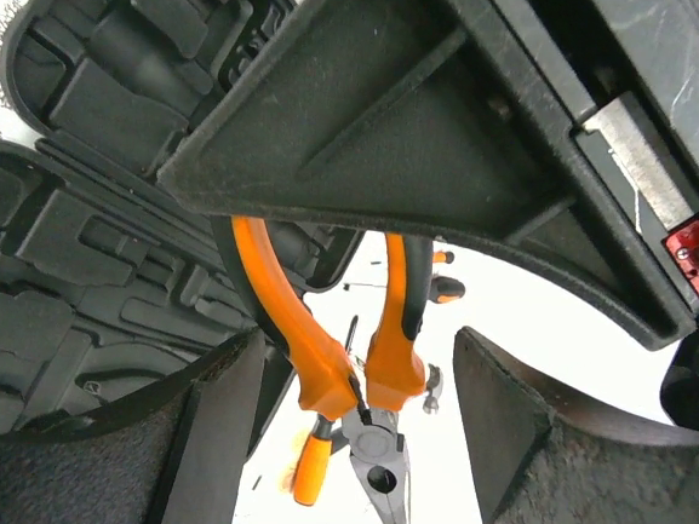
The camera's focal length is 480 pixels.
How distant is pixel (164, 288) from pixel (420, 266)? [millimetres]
Around 220 mm, point to point.
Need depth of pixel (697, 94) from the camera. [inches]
Somewhere near 3.0 in.
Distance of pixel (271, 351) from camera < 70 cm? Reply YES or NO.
YES
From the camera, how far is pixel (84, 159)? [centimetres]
Roughly 22.8 cm from the viewpoint.
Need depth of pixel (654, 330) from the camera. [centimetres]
Approximately 9.7 cm.
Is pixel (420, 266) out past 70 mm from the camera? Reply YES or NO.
YES
